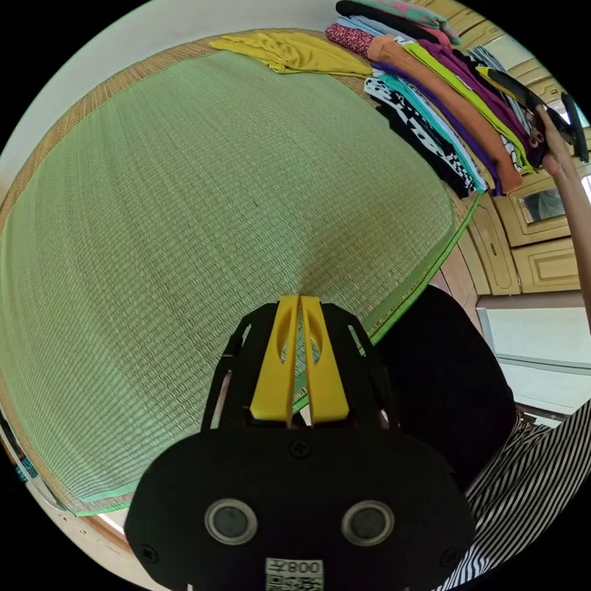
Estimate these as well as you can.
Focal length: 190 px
Operator: how about the surface at (139, 372), is it farther than 20 centimetres from the camera
True or false?
Robot: false
Operator: Find the real distance, not the image one, between the surface at (360, 211) and the surface at (395, 297). Measure in centimetres. Number only.
Robot: 7.9
Operator: The surface at (360, 211) and the surface at (163, 307): which one is nearer to the camera?
Robot: surface at (163, 307)
Operator: Which is farther away in this picture, the surface at (395, 297) or the surface at (347, 353)?
Robot: surface at (395, 297)
